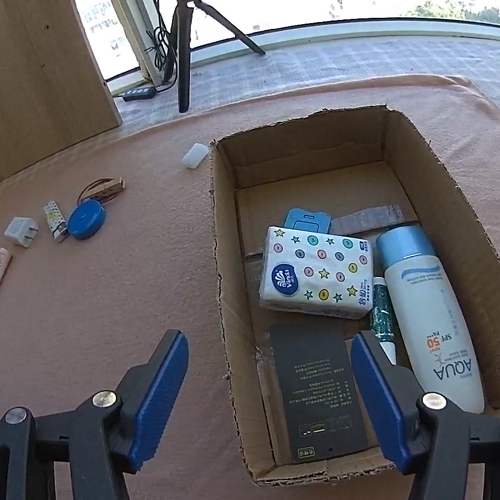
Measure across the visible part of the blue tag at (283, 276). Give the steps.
Actual size ≈ 2.1 cm
Endpoints: (279, 264), (290, 295)
Size in the image = √((290 − 279)² + (295 − 264)²) = 33 px
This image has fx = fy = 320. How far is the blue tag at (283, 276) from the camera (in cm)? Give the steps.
Distance from the camera = focal length × actual size / size in the image = 320 × 2.1 / 33 = 20.4 cm
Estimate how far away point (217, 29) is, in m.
0.492
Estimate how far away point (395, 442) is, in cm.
6.6
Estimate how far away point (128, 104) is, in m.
0.486
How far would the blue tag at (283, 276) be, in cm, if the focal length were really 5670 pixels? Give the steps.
Distance from the camera = focal length × actual size / size in the image = 5670 × 2.1 / 33 = 360.8 cm
